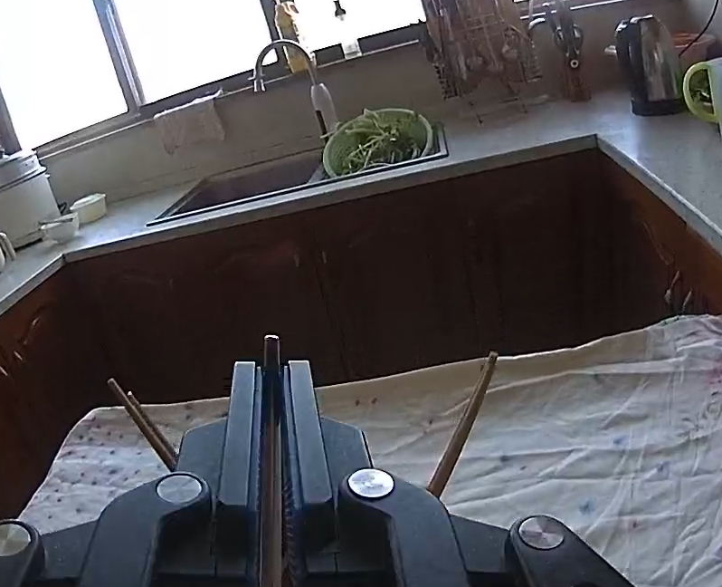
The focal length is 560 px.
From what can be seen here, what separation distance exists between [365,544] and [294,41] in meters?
1.697

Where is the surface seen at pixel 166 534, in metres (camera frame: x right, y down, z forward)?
(-0.027, 0.036, 0.073)

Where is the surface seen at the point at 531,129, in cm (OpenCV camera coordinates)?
(43.1, -38.9, 128.9)

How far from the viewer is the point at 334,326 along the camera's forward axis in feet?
4.659

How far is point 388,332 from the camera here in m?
1.414

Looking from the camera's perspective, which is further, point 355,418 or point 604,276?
point 604,276

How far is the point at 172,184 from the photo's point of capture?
6.114 feet

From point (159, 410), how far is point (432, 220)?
2.617 ft

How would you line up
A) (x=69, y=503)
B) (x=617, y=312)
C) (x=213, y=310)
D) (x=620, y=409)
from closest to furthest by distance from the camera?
(x=620, y=409)
(x=69, y=503)
(x=617, y=312)
(x=213, y=310)

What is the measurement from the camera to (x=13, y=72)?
1.916 meters

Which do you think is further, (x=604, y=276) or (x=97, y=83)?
(x=97, y=83)

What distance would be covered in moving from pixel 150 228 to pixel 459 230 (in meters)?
0.784

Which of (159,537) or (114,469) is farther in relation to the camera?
(114,469)

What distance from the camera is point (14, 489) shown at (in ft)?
3.642

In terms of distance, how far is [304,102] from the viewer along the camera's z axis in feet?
5.526

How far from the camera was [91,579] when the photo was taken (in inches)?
2.36

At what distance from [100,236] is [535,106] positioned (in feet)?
4.264

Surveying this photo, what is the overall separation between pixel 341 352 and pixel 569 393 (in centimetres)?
96.4

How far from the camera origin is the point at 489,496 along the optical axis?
45.0cm

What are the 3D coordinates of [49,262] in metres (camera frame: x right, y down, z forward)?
(-0.859, -0.073, 1.374)

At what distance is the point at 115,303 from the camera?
4.807ft

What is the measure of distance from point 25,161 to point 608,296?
182.4 centimetres

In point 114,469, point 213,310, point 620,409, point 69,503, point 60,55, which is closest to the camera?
point 620,409
